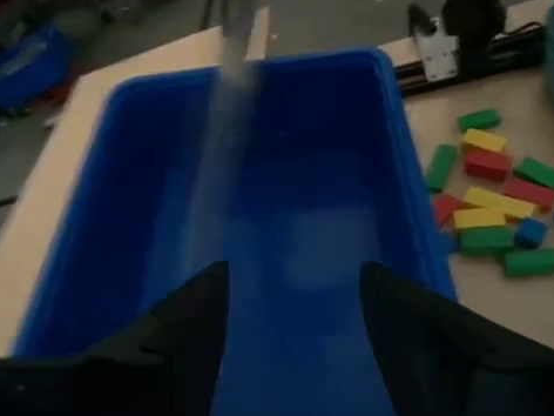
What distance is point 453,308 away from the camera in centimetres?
7.6

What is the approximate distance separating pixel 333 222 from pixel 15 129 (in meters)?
3.475

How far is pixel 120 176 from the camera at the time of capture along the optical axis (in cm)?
58.0

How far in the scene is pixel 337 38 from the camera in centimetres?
218.4

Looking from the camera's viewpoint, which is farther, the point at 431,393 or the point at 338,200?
the point at 338,200

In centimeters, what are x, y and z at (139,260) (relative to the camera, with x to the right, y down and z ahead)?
(-22.5, 8.5, 60.9)

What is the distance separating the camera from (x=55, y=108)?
3.011 meters

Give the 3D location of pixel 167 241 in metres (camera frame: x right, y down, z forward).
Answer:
(-0.193, 0.059, 0.661)

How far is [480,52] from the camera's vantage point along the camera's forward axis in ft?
2.276

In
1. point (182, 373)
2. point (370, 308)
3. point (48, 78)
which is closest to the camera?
point (182, 373)

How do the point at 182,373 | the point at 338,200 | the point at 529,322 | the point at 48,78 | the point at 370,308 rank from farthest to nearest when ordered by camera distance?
the point at 48,78
the point at 338,200
the point at 529,322
the point at 370,308
the point at 182,373

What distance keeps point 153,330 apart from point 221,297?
29 mm

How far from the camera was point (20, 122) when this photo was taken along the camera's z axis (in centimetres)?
316.1

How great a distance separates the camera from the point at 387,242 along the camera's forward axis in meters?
0.554

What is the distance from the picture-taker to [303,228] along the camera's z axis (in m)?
0.633

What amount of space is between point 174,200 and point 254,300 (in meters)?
0.258

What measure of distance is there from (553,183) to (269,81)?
44.1 centimetres

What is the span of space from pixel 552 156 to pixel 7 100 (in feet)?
10.217

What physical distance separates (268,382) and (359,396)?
11.9 centimetres

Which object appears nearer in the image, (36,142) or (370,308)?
(370,308)

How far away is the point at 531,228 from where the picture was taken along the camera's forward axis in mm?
517

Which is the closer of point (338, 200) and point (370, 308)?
point (370, 308)

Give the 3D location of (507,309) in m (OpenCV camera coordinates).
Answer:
(0.297, 0.131, 0.495)
